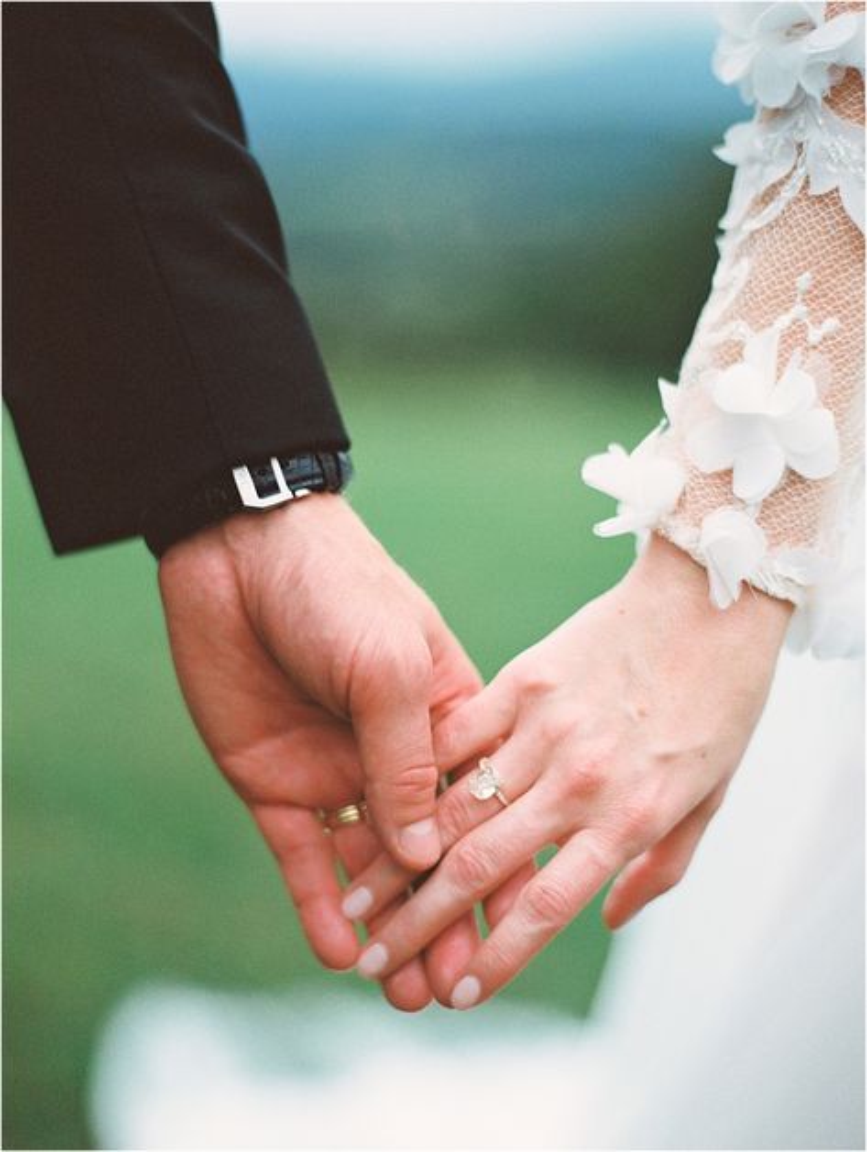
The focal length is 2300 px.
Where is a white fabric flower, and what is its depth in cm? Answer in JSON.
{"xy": [765, 422], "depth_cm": 68.2}
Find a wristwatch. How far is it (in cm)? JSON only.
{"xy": [246, 494], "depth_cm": 70.1}
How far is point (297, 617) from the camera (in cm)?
71.0
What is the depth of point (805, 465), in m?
0.686
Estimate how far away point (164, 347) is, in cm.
69.9
